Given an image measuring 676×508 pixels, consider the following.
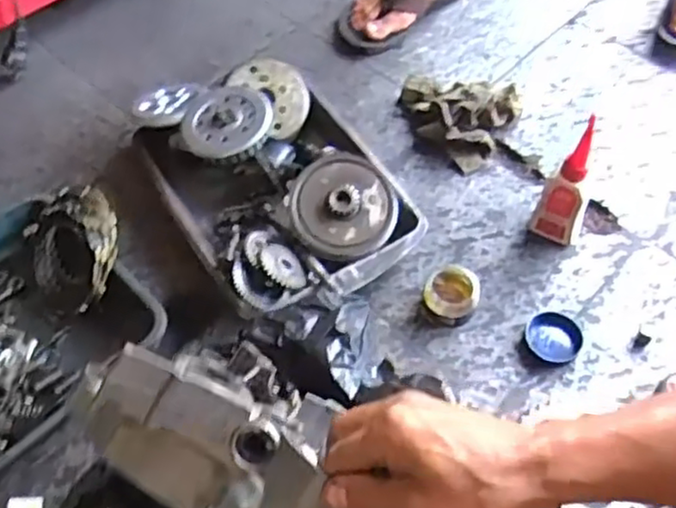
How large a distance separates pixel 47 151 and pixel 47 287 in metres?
0.215

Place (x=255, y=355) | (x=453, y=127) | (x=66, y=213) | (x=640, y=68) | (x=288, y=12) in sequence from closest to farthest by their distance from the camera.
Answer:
(x=255, y=355), (x=66, y=213), (x=453, y=127), (x=640, y=68), (x=288, y=12)

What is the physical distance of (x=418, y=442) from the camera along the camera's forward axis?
0.369 meters

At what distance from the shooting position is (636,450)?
1.166ft

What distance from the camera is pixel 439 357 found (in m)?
0.755

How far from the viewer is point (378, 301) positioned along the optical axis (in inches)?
31.22

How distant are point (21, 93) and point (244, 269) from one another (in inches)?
18.62

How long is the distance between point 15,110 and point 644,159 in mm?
842

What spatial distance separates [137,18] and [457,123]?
1.712ft

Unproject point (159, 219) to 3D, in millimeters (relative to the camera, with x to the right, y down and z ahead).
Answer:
(-223, -42, 862)

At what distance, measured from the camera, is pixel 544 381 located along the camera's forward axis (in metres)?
0.733

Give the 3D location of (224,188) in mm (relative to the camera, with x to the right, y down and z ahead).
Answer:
(-144, -82, 871)

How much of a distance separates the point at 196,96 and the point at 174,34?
0.753 feet

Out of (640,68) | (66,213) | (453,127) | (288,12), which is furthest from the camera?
(288,12)

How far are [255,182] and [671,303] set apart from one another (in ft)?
1.670

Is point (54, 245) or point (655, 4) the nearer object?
point (54, 245)

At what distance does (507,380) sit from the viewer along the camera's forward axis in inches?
28.96

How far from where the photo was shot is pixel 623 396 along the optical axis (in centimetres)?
72.1

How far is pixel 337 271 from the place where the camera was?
767 mm

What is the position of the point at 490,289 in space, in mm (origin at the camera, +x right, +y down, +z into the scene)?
(176, 41, 794)

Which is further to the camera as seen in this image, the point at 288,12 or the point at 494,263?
the point at 288,12

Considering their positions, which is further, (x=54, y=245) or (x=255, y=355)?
(x=54, y=245)

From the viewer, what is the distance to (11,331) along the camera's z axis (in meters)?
0.756
